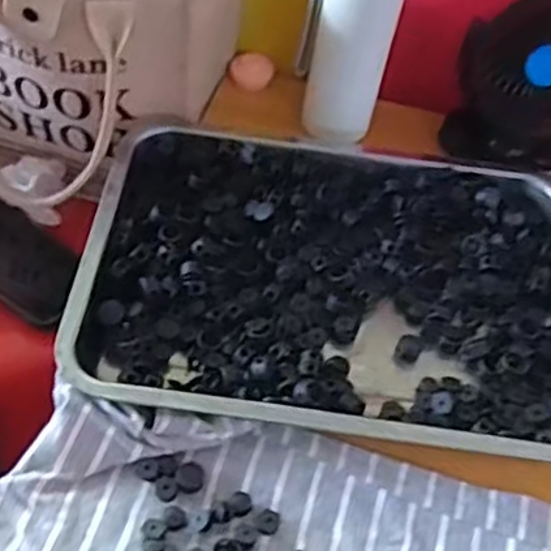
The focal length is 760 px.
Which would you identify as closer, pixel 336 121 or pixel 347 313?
pixel 347 313

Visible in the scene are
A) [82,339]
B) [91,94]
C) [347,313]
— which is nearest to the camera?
[82,339]

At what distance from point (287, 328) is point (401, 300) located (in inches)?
3.65

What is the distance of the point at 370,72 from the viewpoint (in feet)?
2.03

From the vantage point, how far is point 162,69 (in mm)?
589

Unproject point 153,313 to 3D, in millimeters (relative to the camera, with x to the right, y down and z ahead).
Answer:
(-84, 26, 513)

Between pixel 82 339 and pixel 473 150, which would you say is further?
pixel 473 150

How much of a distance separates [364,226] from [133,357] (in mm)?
208

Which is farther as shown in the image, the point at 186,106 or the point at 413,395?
the point at 186,106

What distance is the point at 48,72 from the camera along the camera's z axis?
0.58 meters

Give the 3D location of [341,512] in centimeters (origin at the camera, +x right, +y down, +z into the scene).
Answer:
(3.9, 14.2, 44.9)

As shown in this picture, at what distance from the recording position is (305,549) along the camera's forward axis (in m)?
0.43

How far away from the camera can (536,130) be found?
638 millimetres

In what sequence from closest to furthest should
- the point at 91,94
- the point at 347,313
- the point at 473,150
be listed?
the point at 347,313, the point at 91,94, the point at 473,150

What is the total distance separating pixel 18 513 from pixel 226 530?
0.397ft

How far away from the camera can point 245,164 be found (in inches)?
23.43

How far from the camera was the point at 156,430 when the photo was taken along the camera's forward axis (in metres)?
0.45

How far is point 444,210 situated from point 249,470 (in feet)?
0.84

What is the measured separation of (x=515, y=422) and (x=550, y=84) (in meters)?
0.26

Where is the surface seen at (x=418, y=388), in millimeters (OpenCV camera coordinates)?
(94, 76, 508)

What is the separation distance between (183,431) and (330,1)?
34.1cm

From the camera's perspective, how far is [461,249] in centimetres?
57.5

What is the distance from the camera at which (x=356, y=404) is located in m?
0.48
